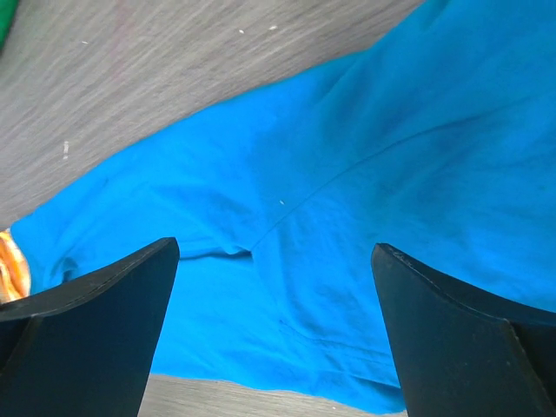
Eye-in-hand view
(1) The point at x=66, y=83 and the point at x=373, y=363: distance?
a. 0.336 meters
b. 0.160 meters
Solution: a
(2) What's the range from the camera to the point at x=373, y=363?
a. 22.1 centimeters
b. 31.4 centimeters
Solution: a
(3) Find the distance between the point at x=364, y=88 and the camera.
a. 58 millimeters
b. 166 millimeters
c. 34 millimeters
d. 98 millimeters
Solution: b
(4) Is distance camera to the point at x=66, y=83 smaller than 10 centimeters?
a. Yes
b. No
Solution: b
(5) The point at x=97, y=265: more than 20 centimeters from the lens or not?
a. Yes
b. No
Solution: a
